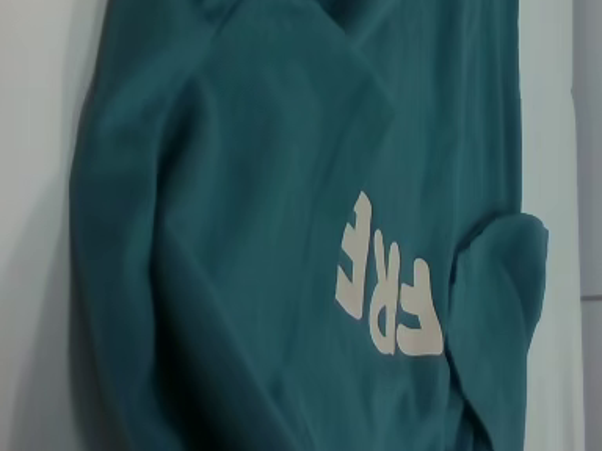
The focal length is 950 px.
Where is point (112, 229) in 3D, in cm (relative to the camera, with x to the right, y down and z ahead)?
(-4.3, 0.1, 21.6)

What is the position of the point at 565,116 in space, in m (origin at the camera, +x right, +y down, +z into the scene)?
(0.248, -0.103, 0.908)

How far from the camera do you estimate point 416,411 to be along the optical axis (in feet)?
1.353

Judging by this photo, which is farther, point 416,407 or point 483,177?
point 483,177

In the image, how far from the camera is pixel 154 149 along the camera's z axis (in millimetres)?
231

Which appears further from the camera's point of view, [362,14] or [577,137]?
[577,137]

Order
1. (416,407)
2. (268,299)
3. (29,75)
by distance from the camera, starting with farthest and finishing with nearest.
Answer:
(416,407) → (268,299) → (29,75)

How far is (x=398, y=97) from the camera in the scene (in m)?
0.430

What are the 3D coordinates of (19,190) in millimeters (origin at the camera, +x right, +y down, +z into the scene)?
(-60, -8, 203)

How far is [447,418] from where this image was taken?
1.494 feet

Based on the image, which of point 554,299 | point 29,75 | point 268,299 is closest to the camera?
point 29,75

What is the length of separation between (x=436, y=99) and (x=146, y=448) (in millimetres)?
308

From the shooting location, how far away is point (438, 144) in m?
0.479

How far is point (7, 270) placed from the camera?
0.199 metres

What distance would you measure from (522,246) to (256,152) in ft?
1.095

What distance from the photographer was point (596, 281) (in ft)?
3.118

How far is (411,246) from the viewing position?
0.437m

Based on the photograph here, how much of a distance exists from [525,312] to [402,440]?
19.5cm

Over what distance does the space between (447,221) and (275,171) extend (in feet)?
0.722

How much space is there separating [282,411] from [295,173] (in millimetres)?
74

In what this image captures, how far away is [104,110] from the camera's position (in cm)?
21.7

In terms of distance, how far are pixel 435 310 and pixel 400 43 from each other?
127mm

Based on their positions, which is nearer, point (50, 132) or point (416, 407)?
point (50, 132)
